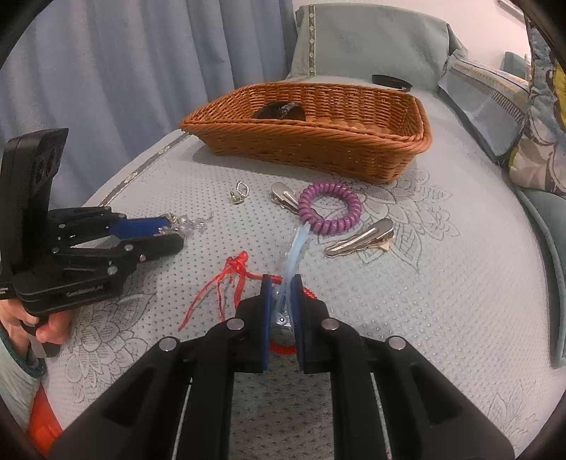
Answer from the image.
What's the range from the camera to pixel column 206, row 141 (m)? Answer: About 0.248 m.
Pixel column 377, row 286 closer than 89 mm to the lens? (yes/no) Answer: No.
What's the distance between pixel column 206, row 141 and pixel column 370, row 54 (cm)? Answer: About 98.6 cm.
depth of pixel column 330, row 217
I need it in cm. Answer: About 17.6 cm.
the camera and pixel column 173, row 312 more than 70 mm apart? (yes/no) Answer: Yes.
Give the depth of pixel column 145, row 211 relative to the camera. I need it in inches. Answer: About 8.7 in.
